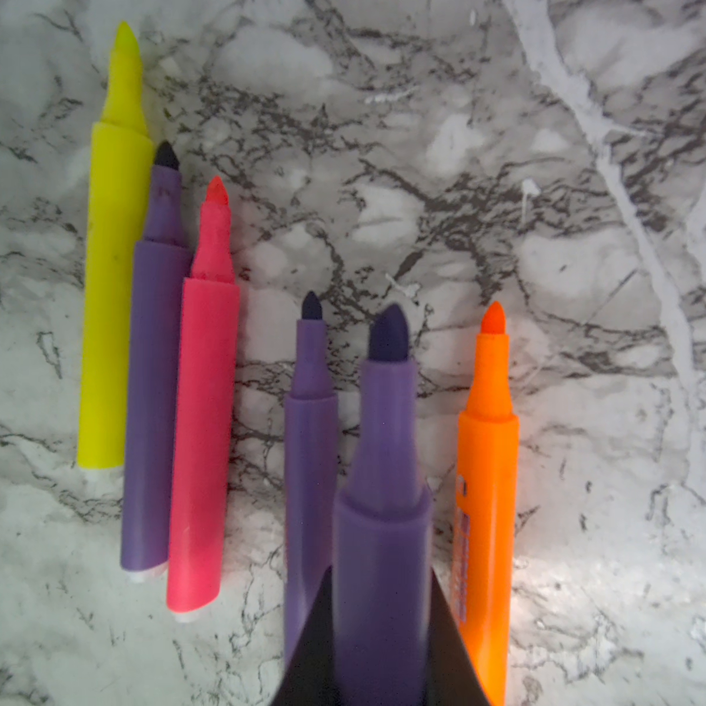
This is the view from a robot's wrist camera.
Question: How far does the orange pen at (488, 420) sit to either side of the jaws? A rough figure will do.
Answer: 3 cm to the right

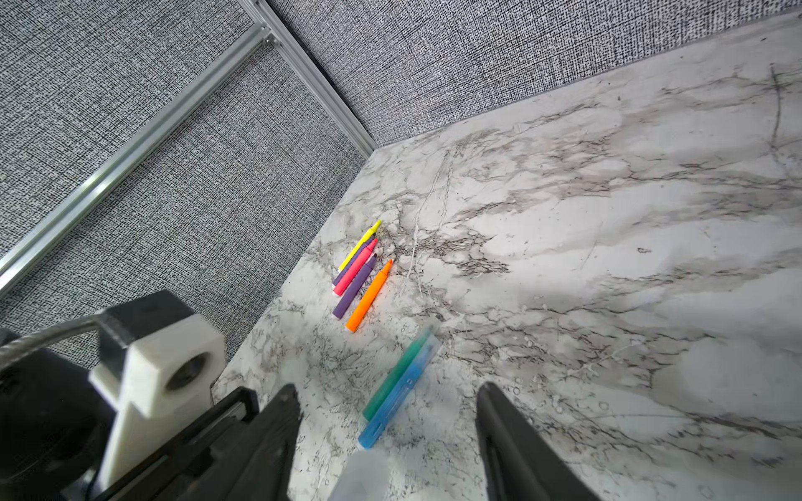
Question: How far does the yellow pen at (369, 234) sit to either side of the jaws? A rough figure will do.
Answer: 5 cm to the left

